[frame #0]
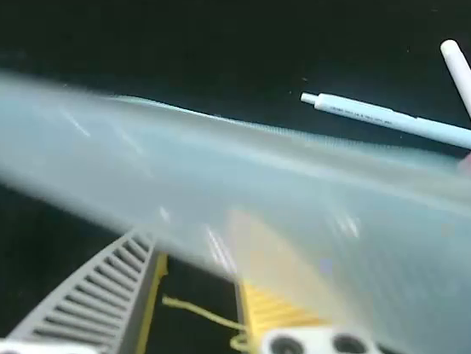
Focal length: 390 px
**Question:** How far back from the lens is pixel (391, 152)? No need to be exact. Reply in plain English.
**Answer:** In this image, the depth of pixel (391, 152) is roughly 247mm.

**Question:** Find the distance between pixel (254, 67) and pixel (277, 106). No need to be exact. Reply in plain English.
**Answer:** From pixel (254, 67) to pixel (277, 106) it is 39mm.

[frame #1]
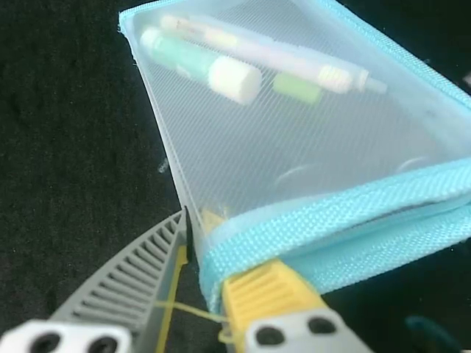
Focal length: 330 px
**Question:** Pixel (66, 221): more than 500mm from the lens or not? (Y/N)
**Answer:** N

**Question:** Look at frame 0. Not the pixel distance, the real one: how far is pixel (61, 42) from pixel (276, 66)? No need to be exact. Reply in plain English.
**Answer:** Going straight from pixel (61, 42) to pixel (276, 66) covers 161mm.

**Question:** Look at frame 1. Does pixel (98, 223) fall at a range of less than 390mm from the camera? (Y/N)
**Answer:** Y

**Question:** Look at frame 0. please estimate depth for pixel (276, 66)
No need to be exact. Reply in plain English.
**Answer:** The distance from the camera to pixel (276, 66) is 283mm.

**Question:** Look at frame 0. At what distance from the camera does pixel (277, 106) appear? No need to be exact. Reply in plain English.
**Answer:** Pixel (277, 106) is at a depth of 263mm.

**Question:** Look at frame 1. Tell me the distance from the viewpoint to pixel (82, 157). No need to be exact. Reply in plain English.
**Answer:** The image puts pixel (82, 157) at a depth of 253mm.

